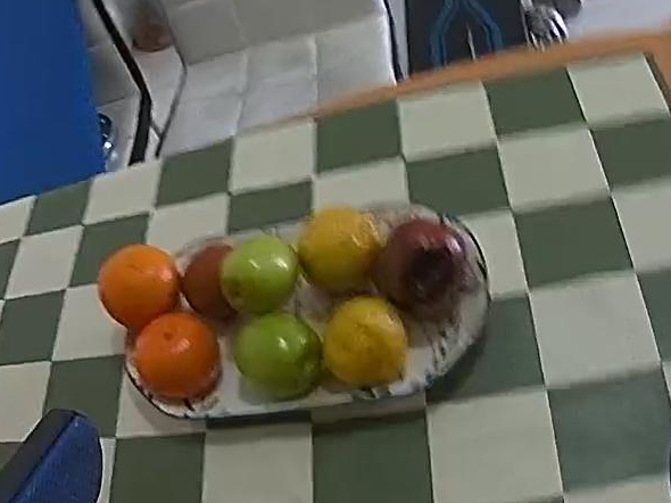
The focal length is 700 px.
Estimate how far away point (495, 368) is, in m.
0.466
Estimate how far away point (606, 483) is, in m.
0.399
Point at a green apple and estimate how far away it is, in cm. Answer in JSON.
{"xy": [258, 272], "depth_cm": 46.5}
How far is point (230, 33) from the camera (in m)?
1.269
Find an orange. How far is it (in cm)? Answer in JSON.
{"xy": [175, 349], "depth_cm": 46.9}
